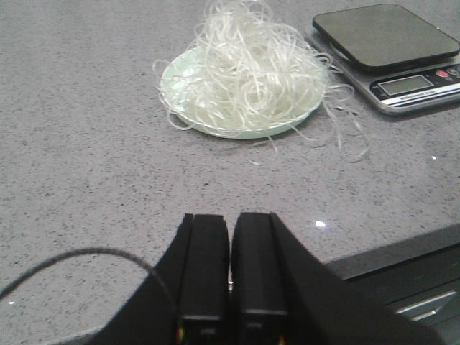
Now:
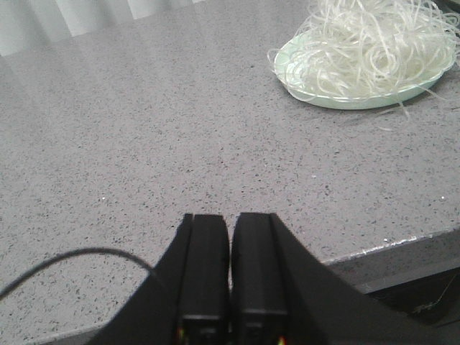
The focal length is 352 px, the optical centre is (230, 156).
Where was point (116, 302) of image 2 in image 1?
[83, 259]
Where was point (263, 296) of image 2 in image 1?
on the gripper
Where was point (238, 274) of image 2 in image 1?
on the gripper
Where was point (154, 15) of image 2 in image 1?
out of view
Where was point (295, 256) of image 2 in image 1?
on the gripper
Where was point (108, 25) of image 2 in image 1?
out of view
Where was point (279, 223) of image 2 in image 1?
on the gripper
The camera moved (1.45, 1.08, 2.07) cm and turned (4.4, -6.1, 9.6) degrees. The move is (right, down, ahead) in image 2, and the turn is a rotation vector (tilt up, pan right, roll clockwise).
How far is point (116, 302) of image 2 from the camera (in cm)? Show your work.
In image 1: (83, 259)
Lens distortion: small
Corrected for the turn = (83, 259) rotated by (-4.4, 6.1, -9.6) degrees = (143, 305)
Shift in x = 143 - 116 = 27 px
Pixels from centre = 143 - 230 = -87 px
Depth = (focal length * move right - pixels from centre * move ahead) / shift = (352 * 1.45 - (-87) * 2.07) / 27 = (510.4 - (-180.09)) / 27 = 690.49 / 27 = 25.6 cm
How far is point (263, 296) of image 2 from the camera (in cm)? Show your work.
In image 1: it moves with the camera, so can't triangulate
Estimated depth ≈ 8.0 cm
